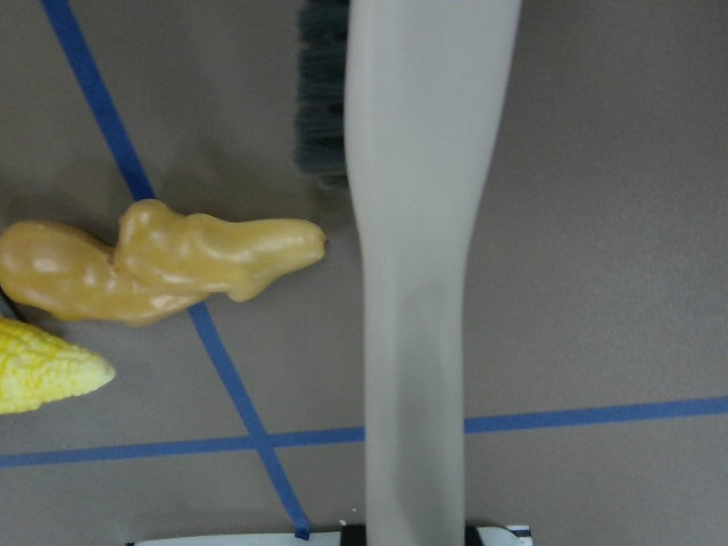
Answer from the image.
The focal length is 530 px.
Which of these is closer to the viewer: pixel (101, 81) or pixel (204, 377)?
pixel (101, 81)
How far from pixel (485, 506) is pixel (650, 192), in inches? A rough figure will do.
approximately 7 inches
Which is farther out, pixel (40, 511) or pixel (288, 123)?
pixel (40, 511)
I want the depth gap: how far behind pixel (650, 192) is pixel (485, 506), in inches? A rough figure will do.
approximately 4 inches
Find the real distance, not the image one, between pixel (101, 81) and pixel (204, 377). Answer in inches. A rough figure will do.
approximately 6 inches
